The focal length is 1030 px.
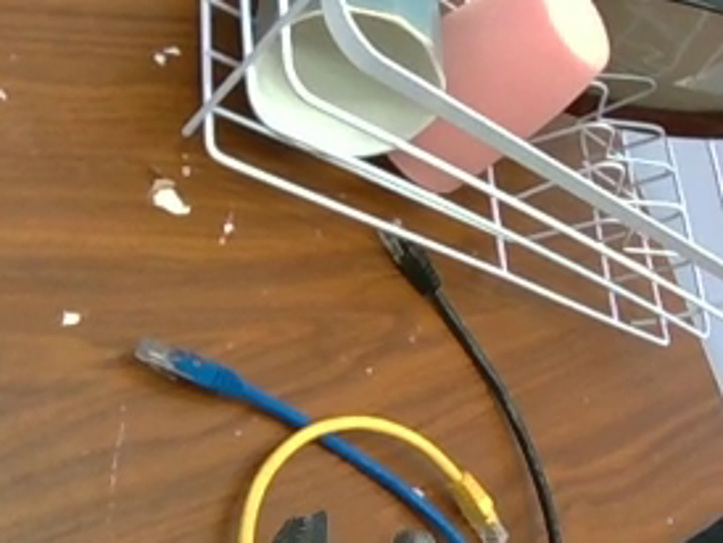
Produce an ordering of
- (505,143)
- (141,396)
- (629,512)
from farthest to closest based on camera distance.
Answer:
(629,512) > (505,143) > (141,396)

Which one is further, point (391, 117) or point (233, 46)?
point (233, 46)

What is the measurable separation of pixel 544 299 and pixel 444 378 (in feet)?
0.419

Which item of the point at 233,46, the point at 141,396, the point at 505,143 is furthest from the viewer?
the point at 233,46

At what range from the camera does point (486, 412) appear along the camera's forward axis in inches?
21.03

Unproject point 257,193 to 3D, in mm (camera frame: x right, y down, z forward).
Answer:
(-47, -34, 476)

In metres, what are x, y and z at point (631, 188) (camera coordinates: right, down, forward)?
(0.204, -0.062, 0.773)

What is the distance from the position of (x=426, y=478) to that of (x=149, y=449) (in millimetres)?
151

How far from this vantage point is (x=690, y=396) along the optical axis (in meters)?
0.711

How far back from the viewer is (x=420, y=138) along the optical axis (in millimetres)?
493

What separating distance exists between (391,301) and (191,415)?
5.78 inches

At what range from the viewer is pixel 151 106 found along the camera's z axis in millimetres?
451

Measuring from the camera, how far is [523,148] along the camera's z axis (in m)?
0.431

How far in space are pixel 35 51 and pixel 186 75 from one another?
74mm

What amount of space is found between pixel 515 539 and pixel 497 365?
3.82 inches

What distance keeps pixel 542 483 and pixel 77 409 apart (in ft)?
0.863

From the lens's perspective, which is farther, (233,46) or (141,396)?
(233,46)

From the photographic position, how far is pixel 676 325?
73.9cm

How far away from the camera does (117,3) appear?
1.511 ft

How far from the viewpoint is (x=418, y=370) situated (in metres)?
0.508

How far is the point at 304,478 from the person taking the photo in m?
0.425

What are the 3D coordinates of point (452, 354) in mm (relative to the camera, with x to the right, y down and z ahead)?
(48, 44, 533)
